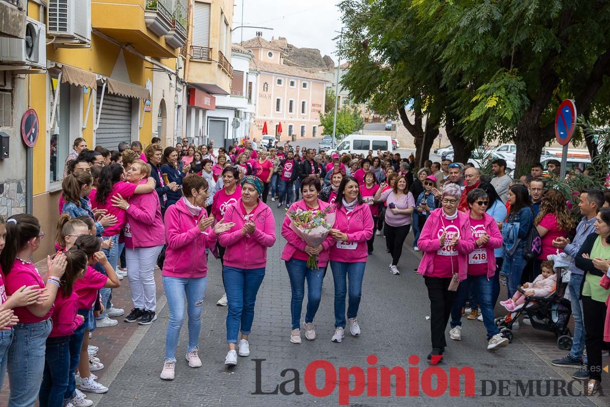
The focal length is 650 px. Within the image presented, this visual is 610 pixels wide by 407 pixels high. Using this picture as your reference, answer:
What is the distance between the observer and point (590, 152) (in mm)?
15281

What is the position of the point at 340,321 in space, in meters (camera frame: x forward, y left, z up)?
(7.43, -0.40, -1.35)

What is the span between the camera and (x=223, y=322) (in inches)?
311

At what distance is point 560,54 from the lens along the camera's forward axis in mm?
12492

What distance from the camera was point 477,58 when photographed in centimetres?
1229

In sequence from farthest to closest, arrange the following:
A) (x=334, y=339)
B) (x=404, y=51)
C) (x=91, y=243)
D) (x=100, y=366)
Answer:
(x=404, y=51), (x=334, y=339), (x=100, y=366), (x=91, y=243)

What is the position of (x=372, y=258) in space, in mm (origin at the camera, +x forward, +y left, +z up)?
(12781, -1325, -1085)

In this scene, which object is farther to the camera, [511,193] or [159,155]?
[159,155]

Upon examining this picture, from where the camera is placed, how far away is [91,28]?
44.2ft

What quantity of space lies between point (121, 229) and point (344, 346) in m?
2.87

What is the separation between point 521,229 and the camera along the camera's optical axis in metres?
8.12

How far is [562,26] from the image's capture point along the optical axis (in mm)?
12242

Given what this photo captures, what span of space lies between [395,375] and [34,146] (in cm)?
738

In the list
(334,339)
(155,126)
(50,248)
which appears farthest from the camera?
(155,126)

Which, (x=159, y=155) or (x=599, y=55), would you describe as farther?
(x=599, y=55)

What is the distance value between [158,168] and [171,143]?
49.9 feet

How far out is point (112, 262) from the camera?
7520 millimetres

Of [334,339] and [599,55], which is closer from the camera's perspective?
[334,339]

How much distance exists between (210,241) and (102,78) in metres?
9.23

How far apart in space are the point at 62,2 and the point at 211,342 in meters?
6.70

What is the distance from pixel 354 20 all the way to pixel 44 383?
63.8 ft

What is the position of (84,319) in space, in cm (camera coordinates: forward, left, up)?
(495, 168, -88)

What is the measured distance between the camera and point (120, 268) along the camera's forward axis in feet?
33.3
